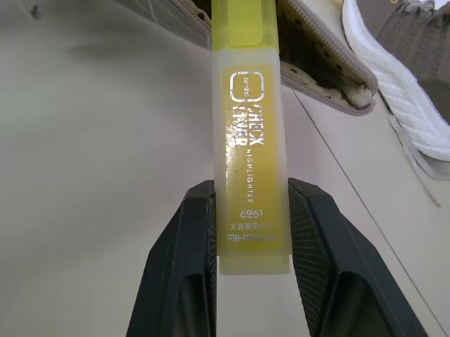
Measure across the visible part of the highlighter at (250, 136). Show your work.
Real size ≈ 2.3 cm
Edges: (214, 138), (284, 135)
Size in pixels = √((284 − 214)² + (138 − 135)²) = 70 px
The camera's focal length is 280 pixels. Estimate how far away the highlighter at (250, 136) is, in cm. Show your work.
Distance from the camera = focal length × real size / size in pixels = 280 × 2.3 / 70 = 9.2 cm
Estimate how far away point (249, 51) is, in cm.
9.5
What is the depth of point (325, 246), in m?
0.061
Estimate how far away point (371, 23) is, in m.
0.330
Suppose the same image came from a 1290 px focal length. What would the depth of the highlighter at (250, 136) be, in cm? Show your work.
Distance from the camera = focal length × real size / size in pixels = 1290 × 2.3 / 70 = 42.4 cm
